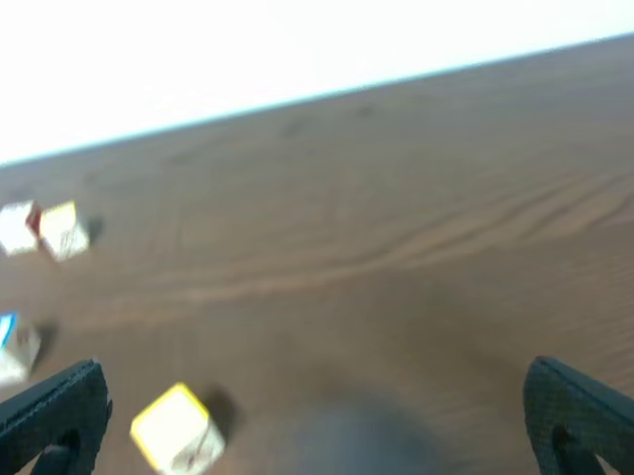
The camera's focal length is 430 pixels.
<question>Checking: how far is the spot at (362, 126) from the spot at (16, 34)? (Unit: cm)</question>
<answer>43.6</answer>
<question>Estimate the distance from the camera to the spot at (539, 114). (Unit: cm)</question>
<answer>45.0</answer>
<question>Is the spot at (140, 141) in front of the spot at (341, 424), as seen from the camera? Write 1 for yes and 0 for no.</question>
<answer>0</answer>
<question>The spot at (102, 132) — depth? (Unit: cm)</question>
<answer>59.5</answer>
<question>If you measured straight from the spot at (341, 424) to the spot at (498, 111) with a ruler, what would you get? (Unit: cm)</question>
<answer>38.6</answer>
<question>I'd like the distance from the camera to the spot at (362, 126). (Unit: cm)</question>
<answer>48.8</answer>
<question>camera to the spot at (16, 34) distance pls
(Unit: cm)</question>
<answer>51.0</answer>
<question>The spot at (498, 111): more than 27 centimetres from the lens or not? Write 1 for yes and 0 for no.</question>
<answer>1</answer>
